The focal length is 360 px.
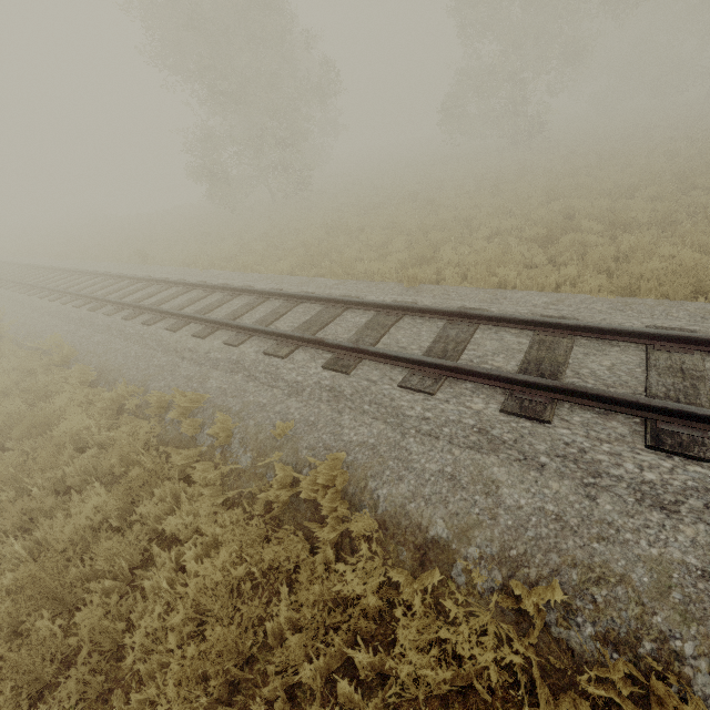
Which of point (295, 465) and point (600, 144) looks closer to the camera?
point (295, 465)

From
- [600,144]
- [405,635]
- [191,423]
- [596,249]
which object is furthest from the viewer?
[600,144]

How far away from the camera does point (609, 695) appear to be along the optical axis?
237cm

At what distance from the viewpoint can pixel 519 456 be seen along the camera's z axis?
384cm

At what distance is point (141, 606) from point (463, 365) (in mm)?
4501

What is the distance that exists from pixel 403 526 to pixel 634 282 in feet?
23.3

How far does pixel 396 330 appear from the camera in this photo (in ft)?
21.0

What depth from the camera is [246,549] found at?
12.4 feet

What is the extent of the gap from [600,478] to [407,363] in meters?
2.68

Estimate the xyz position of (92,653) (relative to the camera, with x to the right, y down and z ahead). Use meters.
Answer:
(-2.37, 2.70, 3.21)

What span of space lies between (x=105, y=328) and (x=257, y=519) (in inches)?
309

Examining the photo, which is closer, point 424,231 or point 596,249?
point 596,249

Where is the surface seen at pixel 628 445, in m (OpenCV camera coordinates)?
(2.77, 0.92, 3.60)

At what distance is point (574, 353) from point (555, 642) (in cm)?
349

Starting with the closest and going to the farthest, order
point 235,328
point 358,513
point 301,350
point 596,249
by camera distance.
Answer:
point 358,513
point 301,350
point 235,328
point 596,249

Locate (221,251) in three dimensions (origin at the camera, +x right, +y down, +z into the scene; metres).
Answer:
(-5.46, -4.24, 14.50)

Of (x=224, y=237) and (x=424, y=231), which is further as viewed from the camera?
(x=224, y=237)

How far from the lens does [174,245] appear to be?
1889 centimetres

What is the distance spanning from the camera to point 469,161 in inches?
938

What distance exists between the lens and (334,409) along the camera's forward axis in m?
5.08

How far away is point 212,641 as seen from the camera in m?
2.93

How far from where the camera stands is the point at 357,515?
12.8 feet
